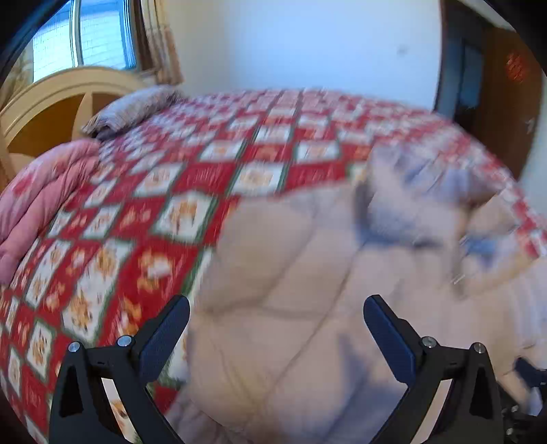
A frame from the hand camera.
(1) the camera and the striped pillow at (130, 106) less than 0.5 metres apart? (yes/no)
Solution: No.
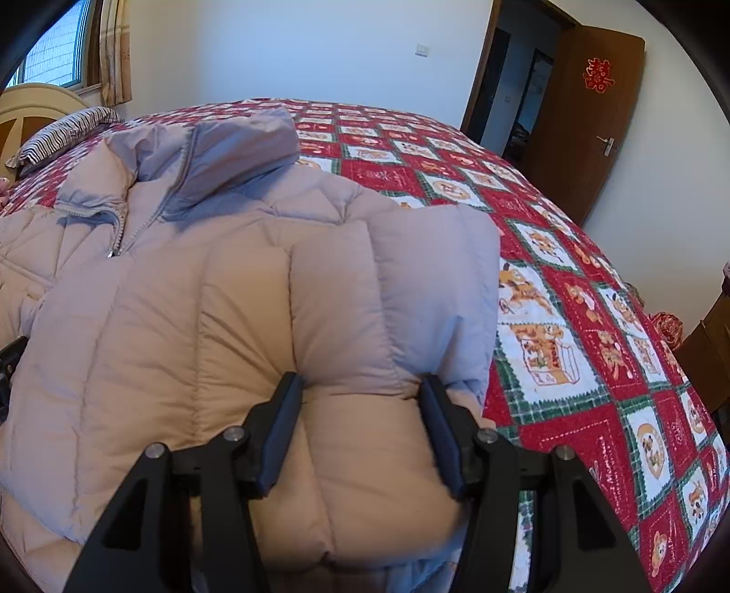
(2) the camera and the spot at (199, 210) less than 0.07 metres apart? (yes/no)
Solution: No.
